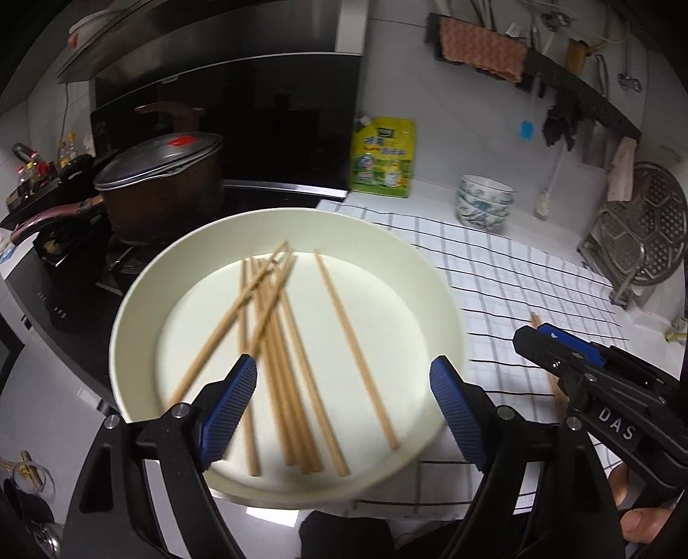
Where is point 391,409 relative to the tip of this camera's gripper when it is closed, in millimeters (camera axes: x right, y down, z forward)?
(39, 62, 62)

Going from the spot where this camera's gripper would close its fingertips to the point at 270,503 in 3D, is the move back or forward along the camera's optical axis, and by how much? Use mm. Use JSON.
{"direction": "back", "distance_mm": 37}

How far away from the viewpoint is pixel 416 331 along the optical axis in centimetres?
25.3

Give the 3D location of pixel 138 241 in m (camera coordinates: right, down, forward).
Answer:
(-0.252, -0.058, 0.247)

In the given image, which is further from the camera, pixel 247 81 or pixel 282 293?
pixel 247 81

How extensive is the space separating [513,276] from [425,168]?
303 mm

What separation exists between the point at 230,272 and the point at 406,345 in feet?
0.681

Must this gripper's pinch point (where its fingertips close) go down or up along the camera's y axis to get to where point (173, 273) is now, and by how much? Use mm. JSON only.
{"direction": "up", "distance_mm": 50}

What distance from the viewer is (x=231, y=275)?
281 millimetres

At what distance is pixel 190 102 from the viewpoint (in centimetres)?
40.5

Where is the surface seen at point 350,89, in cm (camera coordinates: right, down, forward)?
(1.2, -35.5, 37.3)

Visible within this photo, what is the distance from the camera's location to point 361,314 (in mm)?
263

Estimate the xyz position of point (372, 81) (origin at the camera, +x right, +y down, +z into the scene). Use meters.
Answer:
(0.059, -0.425, 0.416)

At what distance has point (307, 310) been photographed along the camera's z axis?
0.258 m

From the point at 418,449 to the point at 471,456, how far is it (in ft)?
0.226

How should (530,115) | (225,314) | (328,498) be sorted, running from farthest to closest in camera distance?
(530,115), (225,314), (328,498)

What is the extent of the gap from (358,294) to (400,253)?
62 mm

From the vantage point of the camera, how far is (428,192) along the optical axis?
54.8cm

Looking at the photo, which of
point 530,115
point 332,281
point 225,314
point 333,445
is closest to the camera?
point 333,445

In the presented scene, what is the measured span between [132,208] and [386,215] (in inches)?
15.44

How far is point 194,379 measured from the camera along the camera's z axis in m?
0.187

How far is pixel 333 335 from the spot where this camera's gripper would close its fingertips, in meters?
0.112

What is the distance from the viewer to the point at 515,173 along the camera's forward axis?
0.471 metres

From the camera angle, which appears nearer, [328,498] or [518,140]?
[328,498]

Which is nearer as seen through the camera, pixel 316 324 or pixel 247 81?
pixel 316 324

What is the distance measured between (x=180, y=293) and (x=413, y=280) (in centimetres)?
24.8

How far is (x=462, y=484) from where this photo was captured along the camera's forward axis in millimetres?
157
